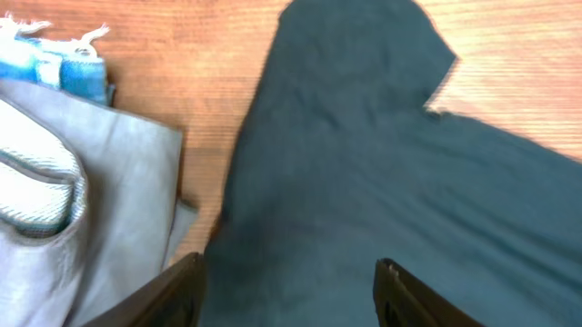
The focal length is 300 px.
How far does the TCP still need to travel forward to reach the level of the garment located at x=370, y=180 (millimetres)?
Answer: 149 millimetres
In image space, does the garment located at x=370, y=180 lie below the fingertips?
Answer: no
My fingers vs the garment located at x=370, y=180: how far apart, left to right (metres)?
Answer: 0.067 metres to the right
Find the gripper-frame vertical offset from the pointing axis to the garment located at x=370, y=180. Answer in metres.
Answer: 0.051 metres down
